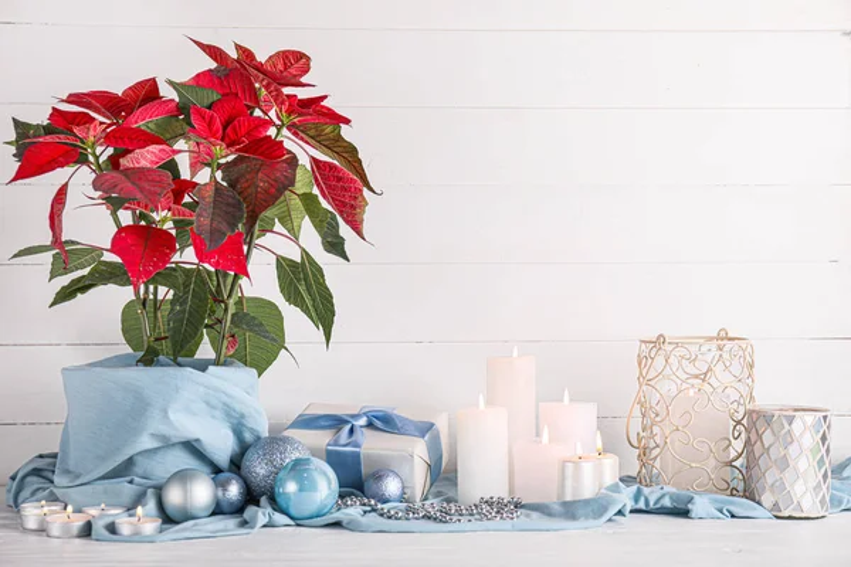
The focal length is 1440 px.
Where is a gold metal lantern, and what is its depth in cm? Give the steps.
Position in the image: (692, 411)
Edge pixels: (688, 489), (698, 336)
Size in pixels = sqrt((698 - 688)^2 + (489 - 336)^2) = 153 px
True size ≈ 14.2 cm
Depth = focal length * true size / size in pixels = 1440 * 14.2 / 153 = 133.6 cm
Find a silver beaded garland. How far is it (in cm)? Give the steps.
Position in the image: (443, 509)
Edge pixels: (338, 506), (519, 511)
Size in pixels = sqrt((519 - 338)^2 + (511 - 506)^2) = 181 px
True size ≈ 15.6 cm
Depth = focal length * true size / size in pixels = 1440 * 15.6 / 181 = 124.1 cm
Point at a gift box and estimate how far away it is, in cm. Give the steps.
Position in the image: (376, 442)
Edge pixels: (287, 428), (447, 454)
Size in pixels = sqrt((447 - 287)^2 + (454 - 428)^2) = 162 px
True size ≈ 14.7 cm
Depth = focal length * true size / size in pixels = 1440 * 14.7 / 162 = 130.7 cm
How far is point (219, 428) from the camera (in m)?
1.242
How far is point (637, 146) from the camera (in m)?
1.510
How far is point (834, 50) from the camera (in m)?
1.520
